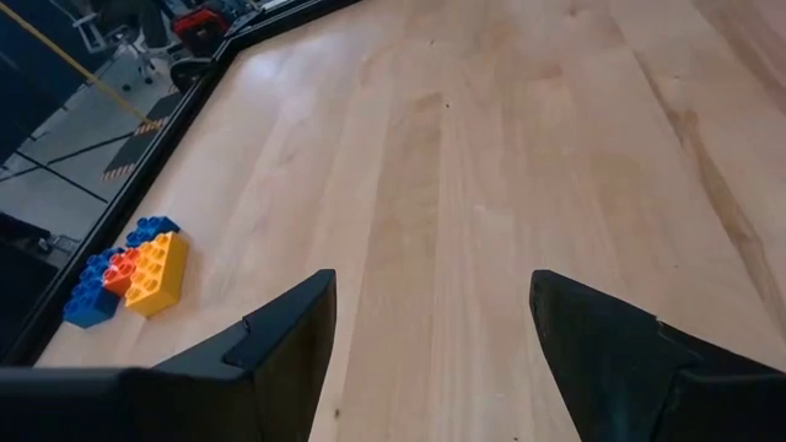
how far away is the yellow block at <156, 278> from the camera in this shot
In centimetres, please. It's about 30.2 centimetres away.
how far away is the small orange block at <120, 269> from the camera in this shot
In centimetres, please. It's about 32.9 centimetres away.
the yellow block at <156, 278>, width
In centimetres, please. Just about 3.7 centimetres.
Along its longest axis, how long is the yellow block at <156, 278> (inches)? Around 2.7 inches, longest side.
